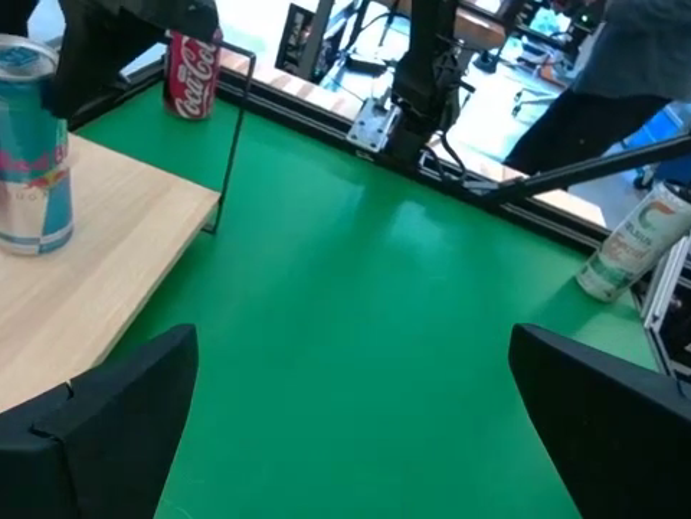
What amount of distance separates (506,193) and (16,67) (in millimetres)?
593

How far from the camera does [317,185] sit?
0.611 meters

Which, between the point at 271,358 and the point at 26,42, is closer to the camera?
the point at 26,42

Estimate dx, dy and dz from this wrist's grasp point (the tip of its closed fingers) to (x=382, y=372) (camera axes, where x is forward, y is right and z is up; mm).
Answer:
(299, 29, -78)

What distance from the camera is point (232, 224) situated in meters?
0.492

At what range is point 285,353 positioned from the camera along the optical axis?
1.266ft

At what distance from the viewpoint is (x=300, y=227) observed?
0.528m

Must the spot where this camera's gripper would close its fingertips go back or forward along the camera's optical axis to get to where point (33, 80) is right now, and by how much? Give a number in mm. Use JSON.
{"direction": "forward", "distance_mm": 140}

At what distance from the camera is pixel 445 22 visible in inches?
21.22

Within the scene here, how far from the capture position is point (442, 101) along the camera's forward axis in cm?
62.3

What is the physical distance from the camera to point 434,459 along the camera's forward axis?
1.184ft

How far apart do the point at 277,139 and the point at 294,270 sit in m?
0.280

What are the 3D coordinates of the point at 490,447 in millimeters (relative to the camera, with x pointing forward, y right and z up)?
(387, 118, -154)

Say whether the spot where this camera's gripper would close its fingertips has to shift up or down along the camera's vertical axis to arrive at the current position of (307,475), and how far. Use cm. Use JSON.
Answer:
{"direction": "down", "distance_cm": 12.6}

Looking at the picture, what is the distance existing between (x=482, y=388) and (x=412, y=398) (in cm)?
7.9

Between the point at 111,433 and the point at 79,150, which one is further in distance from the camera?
the point at 79,150

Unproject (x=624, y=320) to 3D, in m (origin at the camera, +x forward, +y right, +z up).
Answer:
(0.604, 0.347, -0.077)

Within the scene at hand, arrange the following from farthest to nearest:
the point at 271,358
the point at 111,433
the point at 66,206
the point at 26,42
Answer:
the point at 271,358 > the point at 66,206 > the point at 26,42 > the point at 111,433

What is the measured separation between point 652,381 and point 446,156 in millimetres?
671

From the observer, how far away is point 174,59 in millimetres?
579

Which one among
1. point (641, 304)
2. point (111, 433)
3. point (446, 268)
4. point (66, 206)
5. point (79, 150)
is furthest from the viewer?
point (641, 304)

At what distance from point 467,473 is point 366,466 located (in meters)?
0.084

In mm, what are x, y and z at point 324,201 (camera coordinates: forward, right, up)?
(589, -28, 73)

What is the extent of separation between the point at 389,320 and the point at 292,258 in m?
0.117

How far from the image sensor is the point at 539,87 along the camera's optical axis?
3.718 m

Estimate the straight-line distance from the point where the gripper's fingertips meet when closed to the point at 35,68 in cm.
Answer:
26.6
